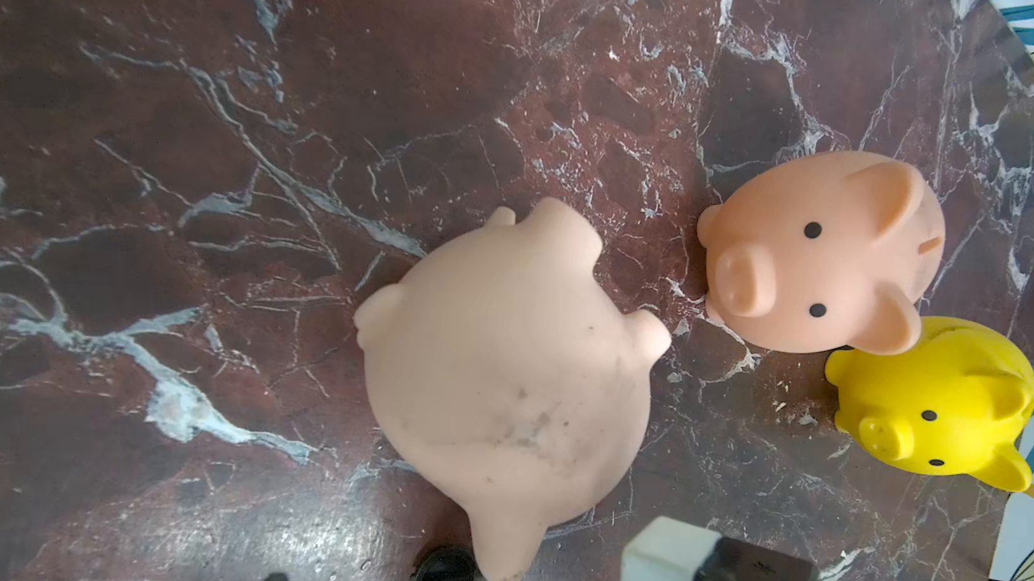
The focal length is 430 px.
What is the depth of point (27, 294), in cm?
15.6
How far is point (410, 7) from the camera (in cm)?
19.8
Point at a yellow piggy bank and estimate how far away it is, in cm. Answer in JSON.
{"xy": [936, 405], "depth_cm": 28.6}
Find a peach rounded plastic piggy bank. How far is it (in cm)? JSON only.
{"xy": [821, 244], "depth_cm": 20.4}
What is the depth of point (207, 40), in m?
0.17
